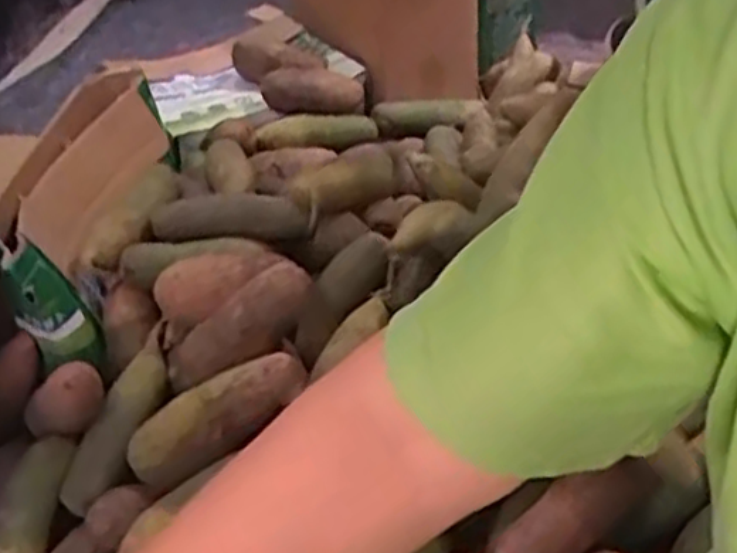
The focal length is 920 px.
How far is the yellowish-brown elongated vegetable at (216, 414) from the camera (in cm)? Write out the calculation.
Edge pixels: (131, 468), (301, 365)
Real size ≈ 18.3 cm
Apparent size = √((301 − 131)² + (468 − 365)²) = 199 px
Depth = focal length × real size / apparent size = 920 × 18.3 / 199 = 84.6 cm
